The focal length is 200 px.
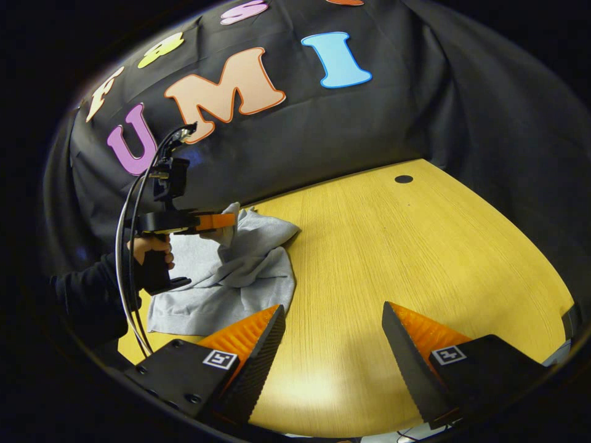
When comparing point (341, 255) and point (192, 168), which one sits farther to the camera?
point (192, 168)

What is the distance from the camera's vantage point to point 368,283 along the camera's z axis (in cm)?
28.0

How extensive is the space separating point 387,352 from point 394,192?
430mm

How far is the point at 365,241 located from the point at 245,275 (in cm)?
25.1

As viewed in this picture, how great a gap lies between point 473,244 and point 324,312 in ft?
0.94

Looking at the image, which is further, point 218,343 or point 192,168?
point 192,168

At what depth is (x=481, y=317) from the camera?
0.449 feet

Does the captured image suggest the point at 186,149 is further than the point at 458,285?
Yes

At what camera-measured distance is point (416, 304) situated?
21.0 centimetres

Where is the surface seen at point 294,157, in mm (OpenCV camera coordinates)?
(-9, -244, 633)

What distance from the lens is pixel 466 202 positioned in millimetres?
321

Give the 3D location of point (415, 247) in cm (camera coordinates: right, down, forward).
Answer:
(20.6, 5.2, 29.5)

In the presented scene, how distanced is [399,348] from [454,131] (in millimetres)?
792

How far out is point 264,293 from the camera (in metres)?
0.34

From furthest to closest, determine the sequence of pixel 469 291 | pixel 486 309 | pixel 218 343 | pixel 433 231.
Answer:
pixel 433 231, pixel 469 291, pixel 486 309, pixel 218 343

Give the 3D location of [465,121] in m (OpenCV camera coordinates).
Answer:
(0.599, -0.443, 0.436)

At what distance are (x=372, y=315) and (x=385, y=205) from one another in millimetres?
305

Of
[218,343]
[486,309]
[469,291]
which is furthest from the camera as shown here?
[469,291]

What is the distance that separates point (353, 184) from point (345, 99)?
324mm

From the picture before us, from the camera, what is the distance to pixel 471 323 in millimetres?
139

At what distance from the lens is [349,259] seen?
1.128 feet

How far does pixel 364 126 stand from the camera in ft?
1.78

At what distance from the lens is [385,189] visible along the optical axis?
0.50 metres
